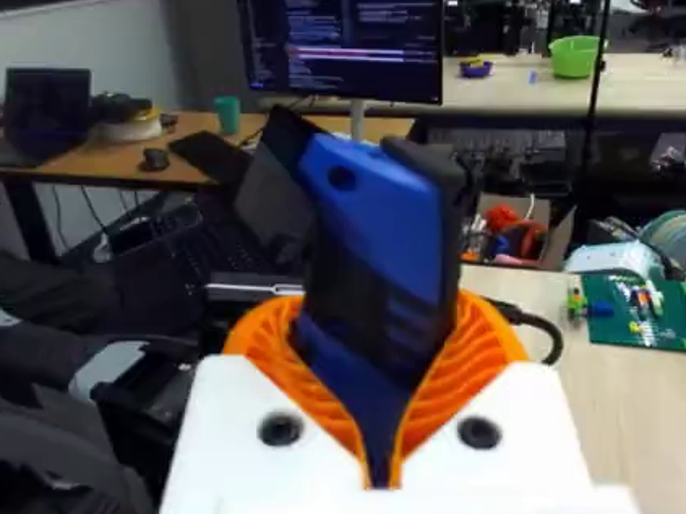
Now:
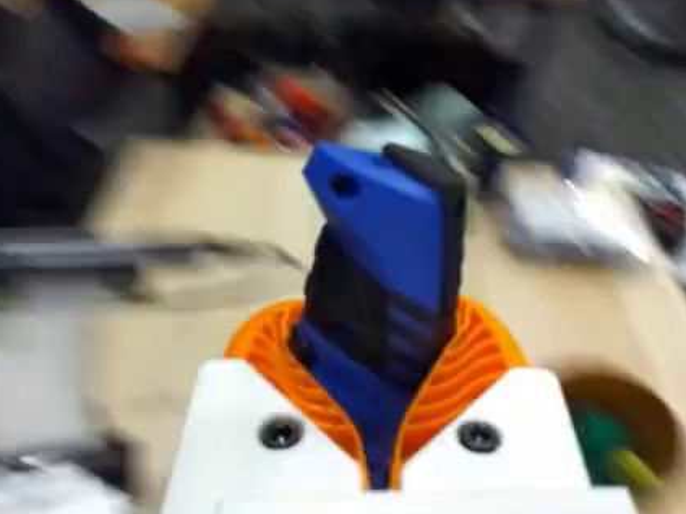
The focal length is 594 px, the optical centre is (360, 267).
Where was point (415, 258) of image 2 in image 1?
moved
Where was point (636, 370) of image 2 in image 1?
out of view
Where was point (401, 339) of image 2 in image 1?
moved
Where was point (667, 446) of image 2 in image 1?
out of view
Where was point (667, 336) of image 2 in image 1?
out of view
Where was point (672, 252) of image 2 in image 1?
out of view
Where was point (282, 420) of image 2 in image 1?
on the gripper
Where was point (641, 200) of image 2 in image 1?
out of view
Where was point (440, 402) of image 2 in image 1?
on the gripper
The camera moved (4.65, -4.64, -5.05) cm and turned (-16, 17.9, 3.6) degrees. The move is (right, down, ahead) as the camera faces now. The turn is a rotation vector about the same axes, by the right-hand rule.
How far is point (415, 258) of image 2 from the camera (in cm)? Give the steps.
Match in image 1: it moved, so can't triangulate
Depth by eye ≈ 14.9 cm
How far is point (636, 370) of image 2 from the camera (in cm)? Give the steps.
Match in image 1: out of view, so can't triangulate
Depth by eye ≈ 67.7 cm
